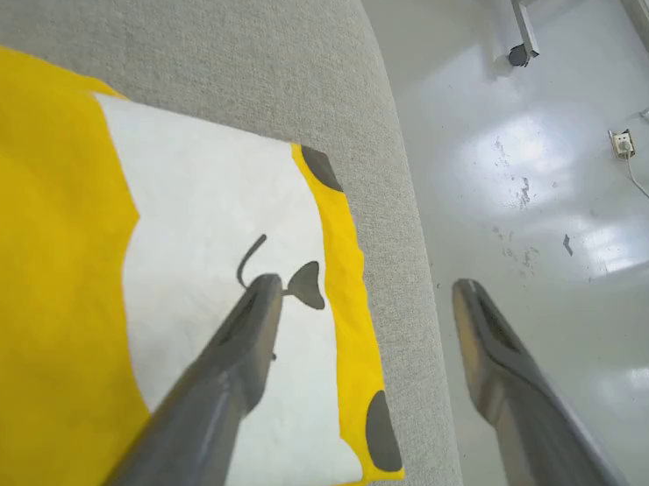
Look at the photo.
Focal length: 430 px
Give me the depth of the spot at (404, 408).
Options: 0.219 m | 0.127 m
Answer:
0.219 m
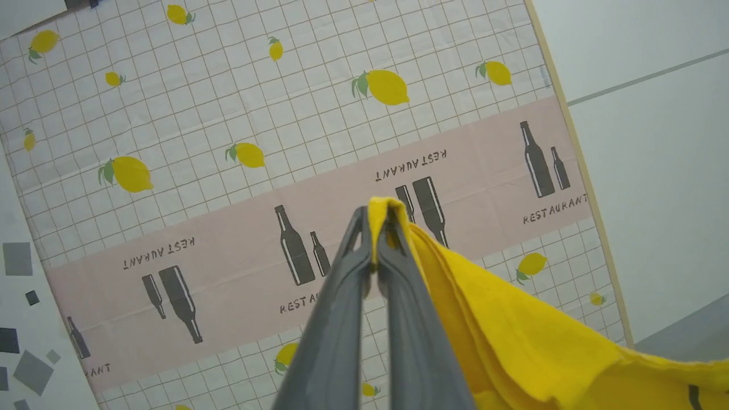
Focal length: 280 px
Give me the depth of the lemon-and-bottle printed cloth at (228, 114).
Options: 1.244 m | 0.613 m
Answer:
0.613 m
